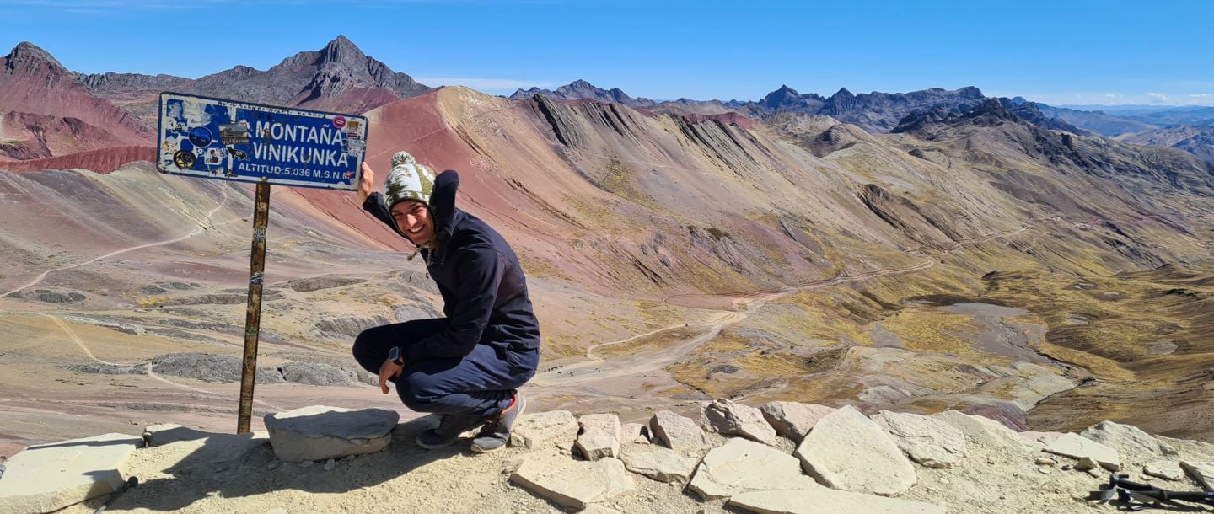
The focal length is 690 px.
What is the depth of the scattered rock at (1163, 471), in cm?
561.9
